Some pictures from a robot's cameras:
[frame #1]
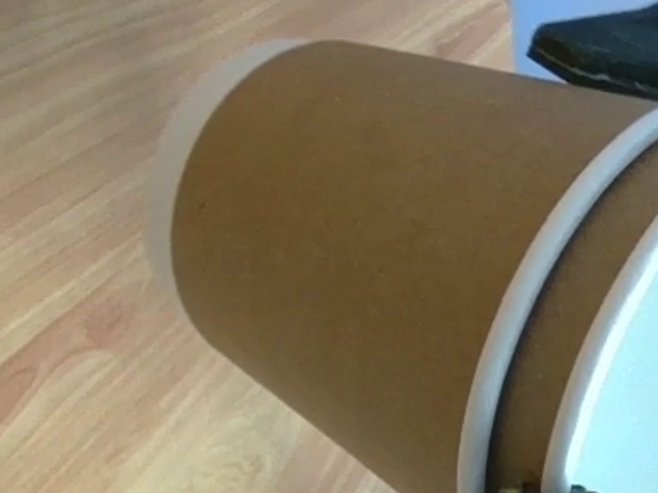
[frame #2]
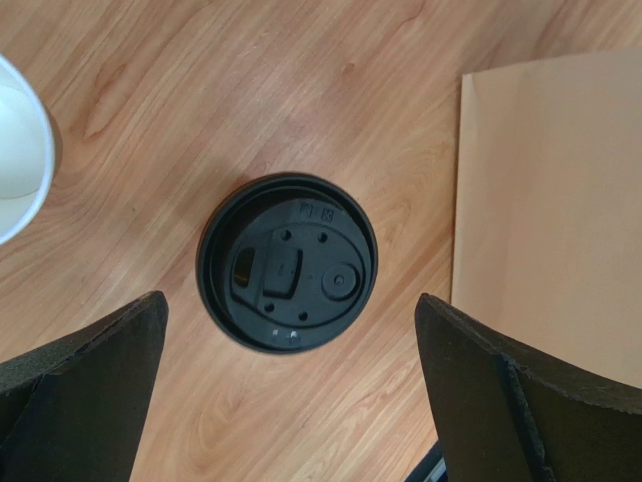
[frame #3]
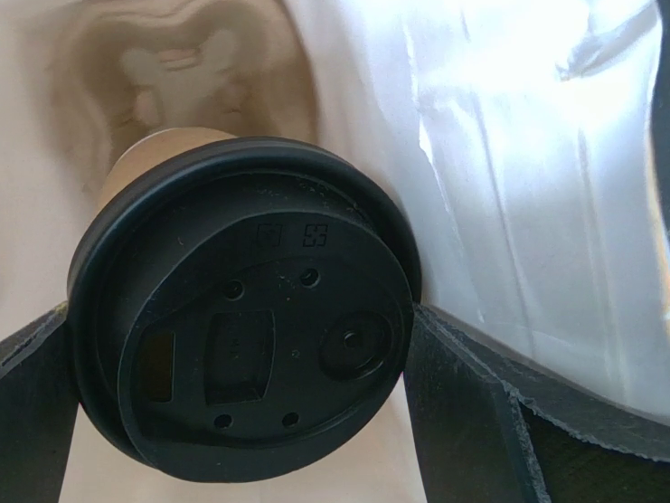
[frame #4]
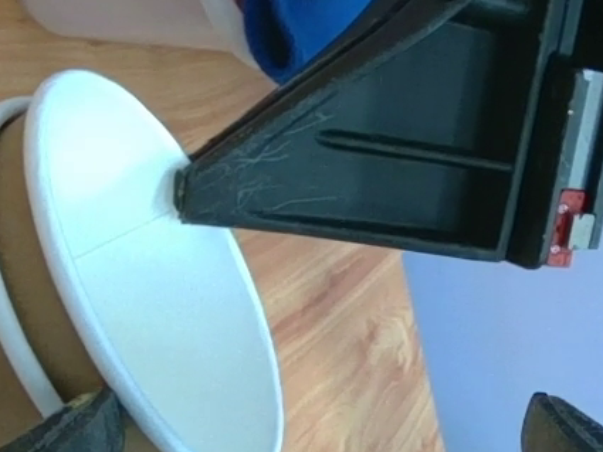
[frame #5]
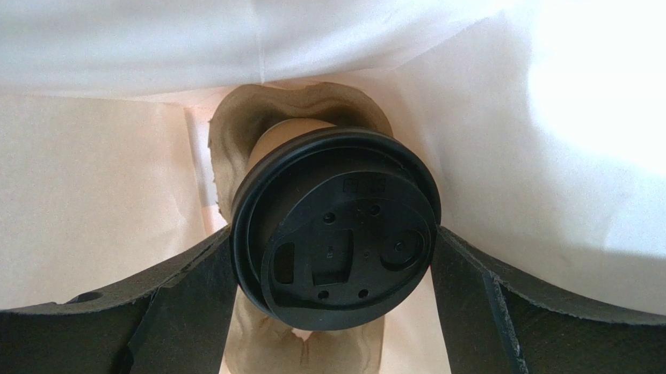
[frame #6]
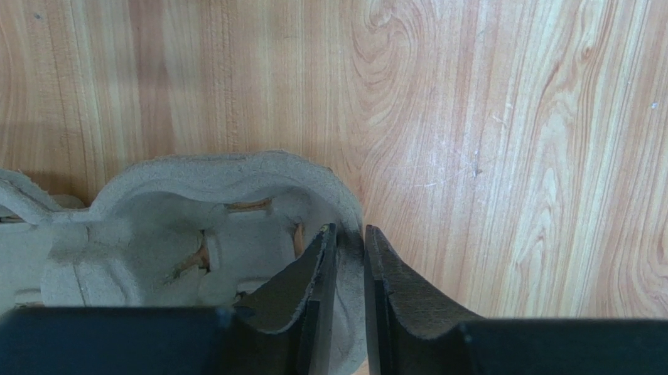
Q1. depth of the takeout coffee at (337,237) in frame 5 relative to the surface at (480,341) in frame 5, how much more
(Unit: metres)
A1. 0.026 metres

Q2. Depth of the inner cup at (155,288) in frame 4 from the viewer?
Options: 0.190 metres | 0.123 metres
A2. 0.190 metres

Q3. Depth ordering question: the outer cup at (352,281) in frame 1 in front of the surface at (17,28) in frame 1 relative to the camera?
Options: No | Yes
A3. Yes

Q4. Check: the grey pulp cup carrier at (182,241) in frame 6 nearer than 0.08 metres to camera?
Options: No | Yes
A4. No

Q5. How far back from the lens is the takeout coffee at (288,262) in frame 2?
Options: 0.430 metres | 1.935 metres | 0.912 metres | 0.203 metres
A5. 0.203 metres

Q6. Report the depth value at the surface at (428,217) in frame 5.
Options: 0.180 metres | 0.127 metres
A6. 0.127 metres

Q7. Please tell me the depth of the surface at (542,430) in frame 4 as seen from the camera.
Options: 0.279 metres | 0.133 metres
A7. 0.133 metres

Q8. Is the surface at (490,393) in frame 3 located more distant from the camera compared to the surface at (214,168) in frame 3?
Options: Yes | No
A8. No

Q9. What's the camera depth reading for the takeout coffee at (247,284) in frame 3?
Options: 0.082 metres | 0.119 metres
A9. 0.119 metres

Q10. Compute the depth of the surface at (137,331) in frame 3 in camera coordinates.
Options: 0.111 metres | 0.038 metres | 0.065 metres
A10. 0.111 metres

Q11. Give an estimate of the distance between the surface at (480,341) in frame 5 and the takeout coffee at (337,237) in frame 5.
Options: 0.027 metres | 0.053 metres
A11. 0.053 metres

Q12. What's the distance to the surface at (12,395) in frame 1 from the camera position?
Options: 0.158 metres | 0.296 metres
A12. 0.296 metres

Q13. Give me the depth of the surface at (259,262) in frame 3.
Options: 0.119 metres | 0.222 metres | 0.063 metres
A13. 0.119 metres

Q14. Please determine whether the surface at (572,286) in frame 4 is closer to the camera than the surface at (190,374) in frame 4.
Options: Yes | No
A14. No

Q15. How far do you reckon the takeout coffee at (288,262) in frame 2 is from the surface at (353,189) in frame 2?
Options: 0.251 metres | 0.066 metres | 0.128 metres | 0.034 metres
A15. 0.128 metres

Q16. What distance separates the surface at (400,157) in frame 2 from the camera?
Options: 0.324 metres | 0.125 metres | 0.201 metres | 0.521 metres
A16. 0.324 metres

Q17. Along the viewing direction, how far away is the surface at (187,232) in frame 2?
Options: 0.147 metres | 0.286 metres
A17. 0.286 metres

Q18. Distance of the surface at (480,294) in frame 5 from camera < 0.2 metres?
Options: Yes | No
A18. Yes

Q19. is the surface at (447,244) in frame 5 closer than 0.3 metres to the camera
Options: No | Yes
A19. Yes

